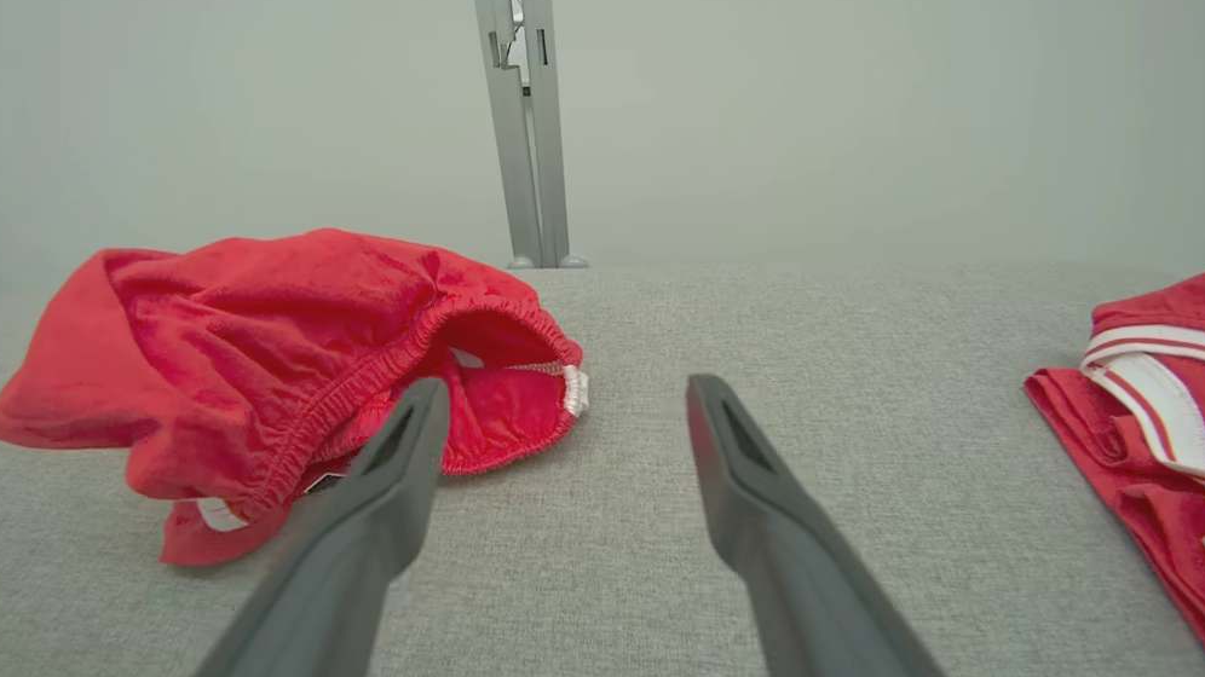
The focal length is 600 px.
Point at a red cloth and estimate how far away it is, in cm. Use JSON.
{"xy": [230, 357], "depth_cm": 21.6}
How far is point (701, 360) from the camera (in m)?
0.33
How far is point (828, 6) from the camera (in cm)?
57.1
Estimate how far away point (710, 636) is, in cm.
20.4
